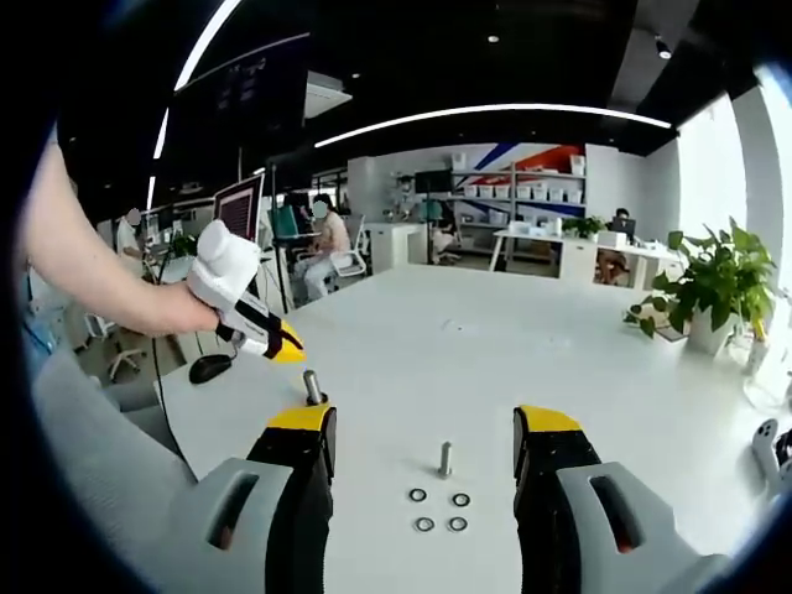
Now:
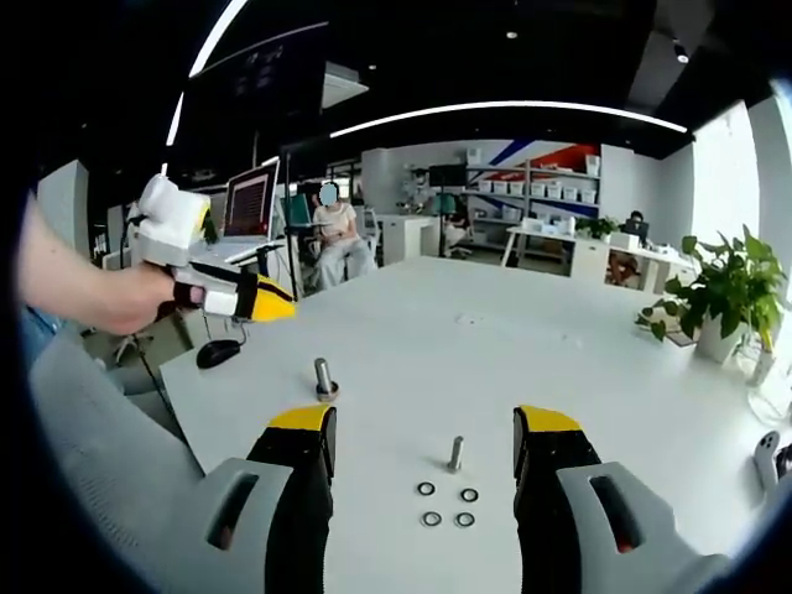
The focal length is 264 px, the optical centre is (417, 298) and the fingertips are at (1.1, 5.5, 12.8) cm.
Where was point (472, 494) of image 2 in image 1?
[464, 499]
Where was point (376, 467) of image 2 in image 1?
[369, 475]
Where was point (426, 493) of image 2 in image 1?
[418, 499]
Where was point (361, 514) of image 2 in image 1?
[358, 521]
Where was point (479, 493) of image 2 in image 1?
[470, 497]
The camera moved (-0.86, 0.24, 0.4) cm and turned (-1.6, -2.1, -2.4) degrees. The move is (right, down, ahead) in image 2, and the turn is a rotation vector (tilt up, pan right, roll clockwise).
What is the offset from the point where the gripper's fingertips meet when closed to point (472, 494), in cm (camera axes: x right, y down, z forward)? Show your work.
In image 1: (464, 499)
Lens distortion: too large to triangulate
Depth by eye ≈ 21.4 cm
Right of the camera ≈ 5.8 cm
Down from the camera ≈ 20.5 cm
Offset = (right, down, depth) − fingertips = (5.8, 20.5, 21.4) − (1.1, 5.5, 12.8) = (4.7, 15.0, 8.6) cm
Between the fingers? no
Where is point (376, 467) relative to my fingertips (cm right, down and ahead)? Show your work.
In image 1: (369, 475)
Lens distortion: too large to triangulate
Depth by eye ≈ 25.0 cm
Right of the camera ≈ -4.6 cm
Down from the camera ≈ 19.1 cm
Offset = (right, down, depth) − fingertips = (-4.6, 19.1, 25.0) − (1.1, 5.5, 12.8) = (-5.7, 13.6, 12.2) cm
Between the fingers? no
